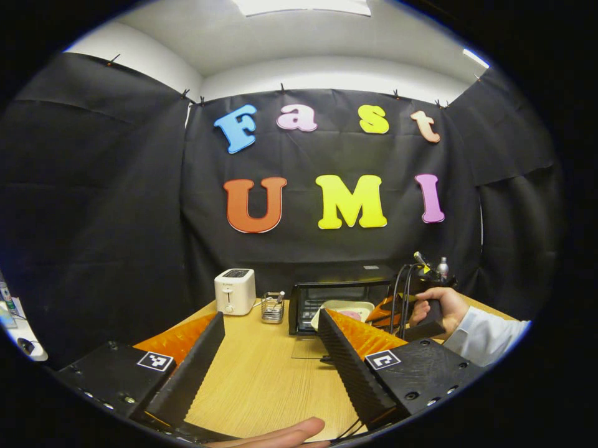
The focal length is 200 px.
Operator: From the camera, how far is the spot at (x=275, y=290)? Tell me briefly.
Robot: Maybe 0.853 metres.
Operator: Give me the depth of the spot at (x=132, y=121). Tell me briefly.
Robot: Roughly 0.538 metres.
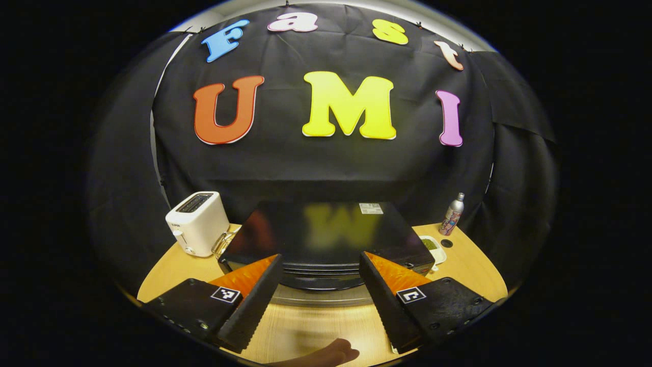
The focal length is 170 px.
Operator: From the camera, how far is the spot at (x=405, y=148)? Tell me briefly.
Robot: Maybe 0.520 metres.
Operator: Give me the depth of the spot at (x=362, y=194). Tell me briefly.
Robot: Roughly 0.570 metres.
